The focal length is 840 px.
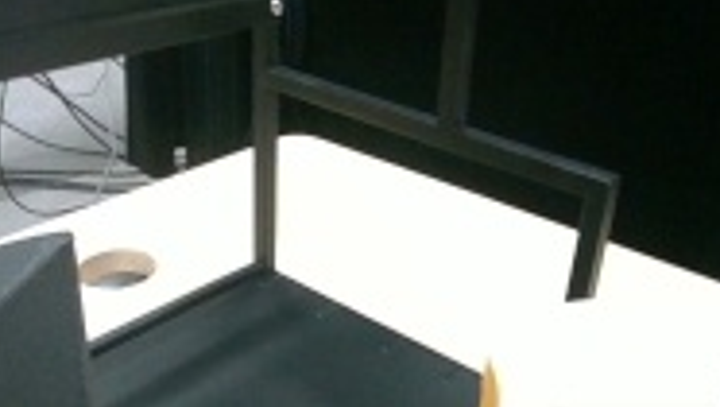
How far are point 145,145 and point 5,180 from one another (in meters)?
0.396

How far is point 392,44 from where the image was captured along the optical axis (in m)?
1.358

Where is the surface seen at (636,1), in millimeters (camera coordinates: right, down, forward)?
(375, -272, 1115)

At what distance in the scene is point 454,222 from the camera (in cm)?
59.8

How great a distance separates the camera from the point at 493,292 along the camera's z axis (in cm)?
51.5

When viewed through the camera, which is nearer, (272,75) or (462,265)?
(272,75)

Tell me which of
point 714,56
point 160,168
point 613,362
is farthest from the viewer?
point 160,168

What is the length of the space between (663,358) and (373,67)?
1.187 meters

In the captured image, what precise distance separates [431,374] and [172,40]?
205mm

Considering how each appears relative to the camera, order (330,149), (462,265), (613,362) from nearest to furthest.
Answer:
1. (613,362)
2. (462,265)
3. (330,149)

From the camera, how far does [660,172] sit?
45.85 inches

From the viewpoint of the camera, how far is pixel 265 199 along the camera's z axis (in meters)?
0.480

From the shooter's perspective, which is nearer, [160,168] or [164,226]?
[164,226]

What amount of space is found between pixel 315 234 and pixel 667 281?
0.236m

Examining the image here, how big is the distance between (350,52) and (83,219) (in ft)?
2.898

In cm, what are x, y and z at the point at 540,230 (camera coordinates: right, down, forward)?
(12.8, 1.9, 58.9)

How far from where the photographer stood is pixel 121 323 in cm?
44.8

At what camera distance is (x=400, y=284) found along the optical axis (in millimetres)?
522

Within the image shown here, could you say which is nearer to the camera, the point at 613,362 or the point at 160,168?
the point at 613,362

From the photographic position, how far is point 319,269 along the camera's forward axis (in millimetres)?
536

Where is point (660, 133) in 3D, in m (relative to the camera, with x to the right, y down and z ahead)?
(0.419, -0.097, 1.148)

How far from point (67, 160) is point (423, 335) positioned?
1673mm

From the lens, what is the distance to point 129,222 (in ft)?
1.927
